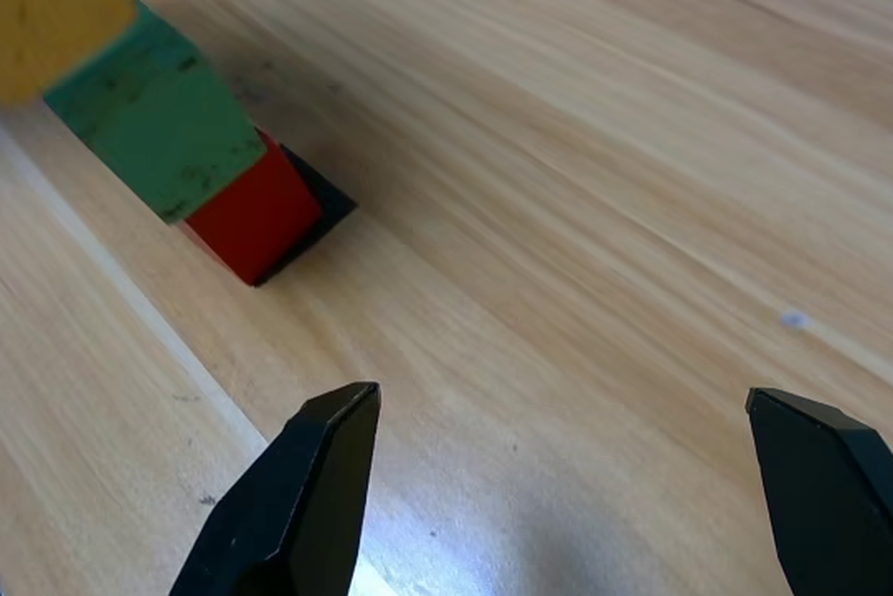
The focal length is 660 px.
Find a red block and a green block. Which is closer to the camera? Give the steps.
Red block: pixel (256, 217), depth: about 22.9 cm
Green block: pixel (152, 114), depth: about 18.0 cm
Depths: 18.0 < 22.9
Closer to the camera: green block
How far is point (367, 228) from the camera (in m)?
0.247
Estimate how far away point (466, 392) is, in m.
0.209
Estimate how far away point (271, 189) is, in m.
0.227
